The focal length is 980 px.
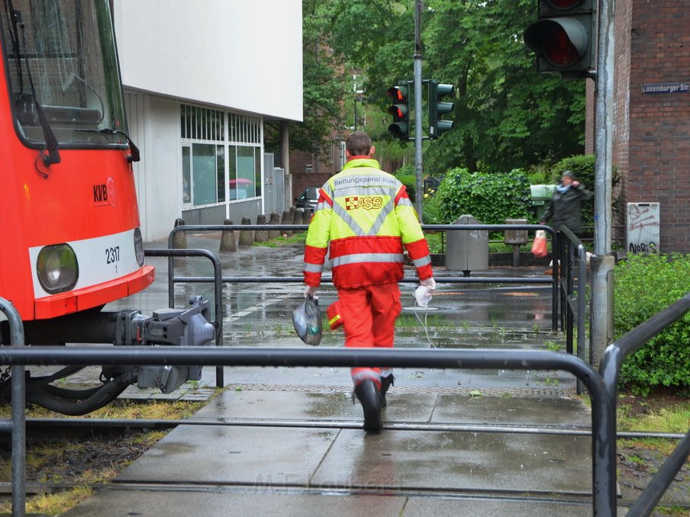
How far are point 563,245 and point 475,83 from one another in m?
35.4

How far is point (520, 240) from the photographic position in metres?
18.6

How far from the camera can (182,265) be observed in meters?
20.0

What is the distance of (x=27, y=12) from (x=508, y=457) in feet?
12.8

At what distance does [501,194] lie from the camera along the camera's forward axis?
20.9 metres

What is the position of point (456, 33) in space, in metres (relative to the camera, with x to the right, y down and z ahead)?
(4.38, -8.80, 38.55)

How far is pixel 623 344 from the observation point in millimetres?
2832

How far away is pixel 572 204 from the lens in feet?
48.7

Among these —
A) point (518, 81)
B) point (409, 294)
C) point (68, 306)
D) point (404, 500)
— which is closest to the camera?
point (404, 500)

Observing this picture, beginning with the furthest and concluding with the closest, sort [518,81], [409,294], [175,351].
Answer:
[518,81] > [409,294] > [175,351]

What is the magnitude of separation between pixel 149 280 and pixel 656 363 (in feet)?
12.2

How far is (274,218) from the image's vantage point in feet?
104

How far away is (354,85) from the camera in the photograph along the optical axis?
6324cm

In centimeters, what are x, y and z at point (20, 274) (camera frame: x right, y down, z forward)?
(-185, 9, 556)

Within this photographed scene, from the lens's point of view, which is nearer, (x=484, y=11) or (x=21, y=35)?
(x=21, y=35)

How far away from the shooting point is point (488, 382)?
25.3ft

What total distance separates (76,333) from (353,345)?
73.0 inches

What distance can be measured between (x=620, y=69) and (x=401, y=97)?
4.57 m

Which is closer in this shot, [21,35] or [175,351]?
[175,351]

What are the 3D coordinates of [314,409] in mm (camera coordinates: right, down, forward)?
(-212, 1039, 6736)

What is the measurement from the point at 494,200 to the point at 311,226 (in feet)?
48.5

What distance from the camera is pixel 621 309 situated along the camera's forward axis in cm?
774

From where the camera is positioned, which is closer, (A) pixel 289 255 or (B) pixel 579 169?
(B) pixel 579 169
